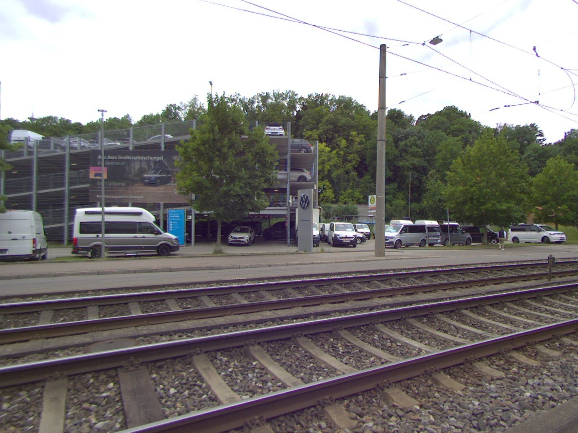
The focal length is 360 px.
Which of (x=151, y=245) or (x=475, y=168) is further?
(x=475, y=168)

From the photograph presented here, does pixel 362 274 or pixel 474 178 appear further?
pixel 474 178

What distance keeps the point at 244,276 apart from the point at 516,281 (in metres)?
6.54

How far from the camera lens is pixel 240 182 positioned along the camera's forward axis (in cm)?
1768

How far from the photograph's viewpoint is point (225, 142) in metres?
18.1

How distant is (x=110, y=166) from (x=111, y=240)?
32.4 ft

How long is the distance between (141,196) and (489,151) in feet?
95.4

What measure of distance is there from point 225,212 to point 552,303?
14339 millimetres

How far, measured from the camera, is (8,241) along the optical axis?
16216mm

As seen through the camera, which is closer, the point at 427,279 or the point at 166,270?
the point at 427,279

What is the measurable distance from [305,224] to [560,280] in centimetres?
1344

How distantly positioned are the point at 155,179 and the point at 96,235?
28.8ft

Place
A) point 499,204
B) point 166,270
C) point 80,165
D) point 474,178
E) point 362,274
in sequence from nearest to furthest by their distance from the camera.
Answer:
point 362,274, point 166,270, point 499,204, point 474,178, point 80,165

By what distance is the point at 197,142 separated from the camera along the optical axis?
17.3 metres

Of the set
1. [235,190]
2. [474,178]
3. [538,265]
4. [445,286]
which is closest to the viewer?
[445,286]

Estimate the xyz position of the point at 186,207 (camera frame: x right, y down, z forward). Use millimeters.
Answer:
(-8218, -689, 28469)

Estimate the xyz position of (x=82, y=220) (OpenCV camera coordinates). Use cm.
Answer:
(-1160, 22, 2015)

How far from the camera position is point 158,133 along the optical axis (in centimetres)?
2846

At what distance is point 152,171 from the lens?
28.4 meters

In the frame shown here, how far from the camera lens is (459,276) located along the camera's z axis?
8932 millimetres

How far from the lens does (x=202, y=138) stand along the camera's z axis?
1762 cm

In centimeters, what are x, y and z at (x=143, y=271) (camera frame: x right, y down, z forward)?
(-463, 167, 1137)

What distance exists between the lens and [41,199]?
32789 millimetres
